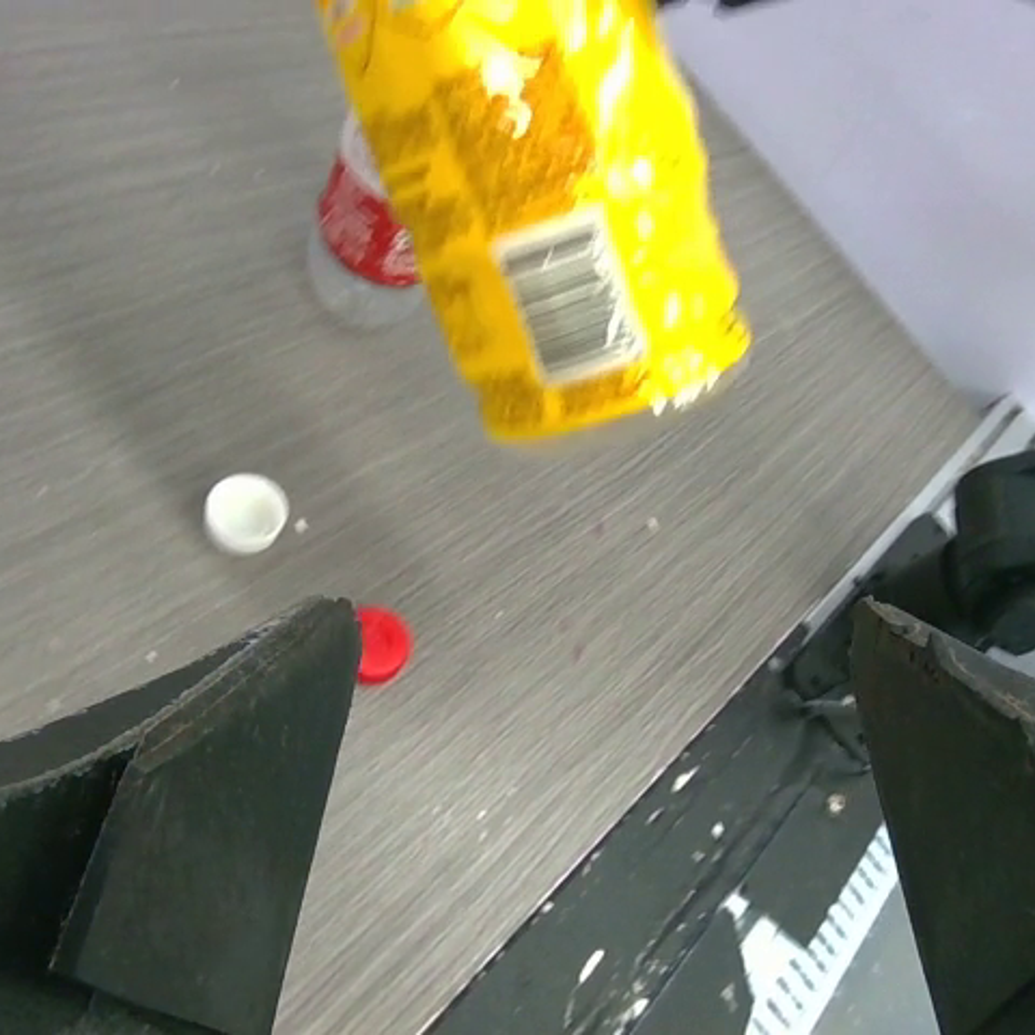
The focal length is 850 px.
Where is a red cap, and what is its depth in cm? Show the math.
Position in the image: (389, 641)
Edge pixels: (383, 610), (385, 681)
Span in the image = √((385 - 383)² + (681 - 610)²) = 71 px
Actual span ≈ 3.0 cm
Depth = focal length · actual span / span in the image = 850 · 3.0 / 71 = 35.9 cm
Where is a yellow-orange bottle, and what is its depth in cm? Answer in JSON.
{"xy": [531, 123], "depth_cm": 15.5}
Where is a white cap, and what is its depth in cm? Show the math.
Position in the image: (244, 507)
Edge pixels: (246, 473), (246, 555)
Span in the image = 555 - 473 = 82 px
Actual span ≈ 3.5 cm
Depth = focal length · actual span / span in the image = 850 · 3.5 / 82 = 36.3 cm
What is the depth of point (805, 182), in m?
0.720
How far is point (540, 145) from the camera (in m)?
0.156
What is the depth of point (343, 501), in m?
0.384
